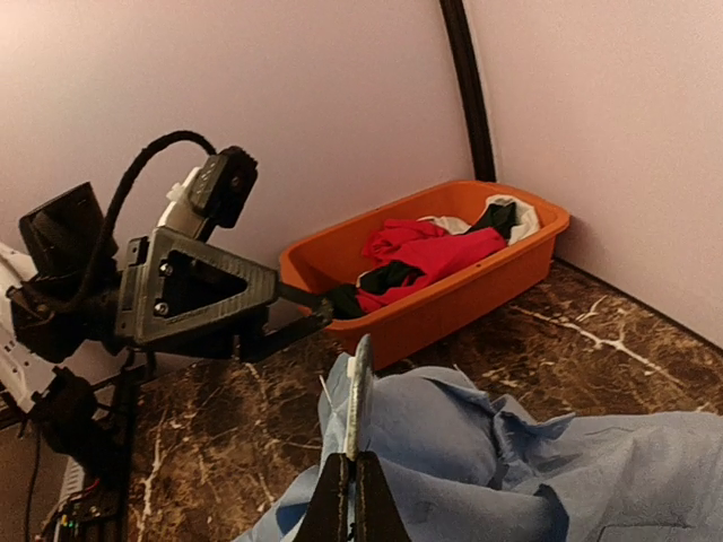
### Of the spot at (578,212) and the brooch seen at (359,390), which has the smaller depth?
That would be the brooch seen at (359,390).

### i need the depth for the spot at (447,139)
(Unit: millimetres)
Roughly 669 millimeters.

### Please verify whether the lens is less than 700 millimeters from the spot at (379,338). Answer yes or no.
Yes.

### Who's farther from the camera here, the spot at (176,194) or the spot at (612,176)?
The spot at (612,176), I'd say.

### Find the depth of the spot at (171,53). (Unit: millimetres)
It's roughly 453 millimeters from the lens.

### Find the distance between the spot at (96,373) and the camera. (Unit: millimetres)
About 595 millimeters.

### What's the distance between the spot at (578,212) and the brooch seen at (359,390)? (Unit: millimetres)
Looks like 568 millimeters.

